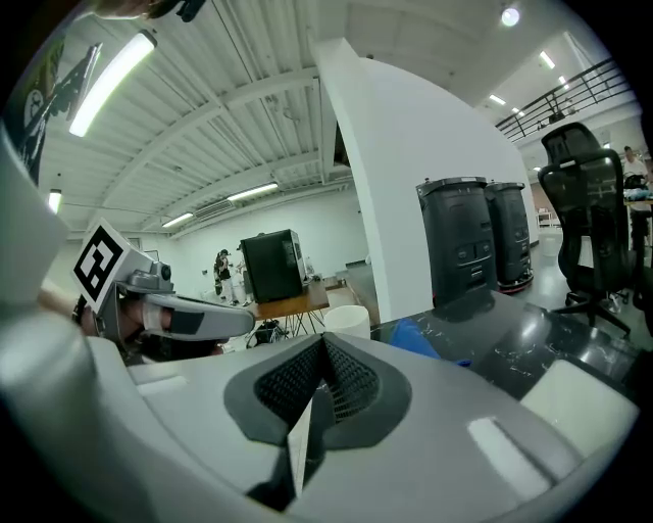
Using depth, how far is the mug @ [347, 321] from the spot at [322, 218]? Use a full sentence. The Euclidean distance from the mug @ [347, 321] to the spot at [322, 218] measures 416 centimetres.
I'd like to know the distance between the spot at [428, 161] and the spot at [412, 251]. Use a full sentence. The vector from the spot at [428, 161] to the spot at [412, 251] has a length of 118 centimetres.
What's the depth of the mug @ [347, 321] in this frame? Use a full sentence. The mug @ [347, 321] is at a depth of 28 centimetres.
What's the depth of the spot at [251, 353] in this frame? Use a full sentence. The spot at [251, 353] is at a depth of 7 centimetres.
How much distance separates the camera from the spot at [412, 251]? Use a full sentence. From the lens, the spot at [412, 251] is about 66 centimetres away.
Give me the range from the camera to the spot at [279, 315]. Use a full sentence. The camera is separated from the spot at [279, 315] by 87 centimetres.
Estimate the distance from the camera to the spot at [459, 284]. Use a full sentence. The distance from the camera to the spot at [459, 284] is 81 centimetres.
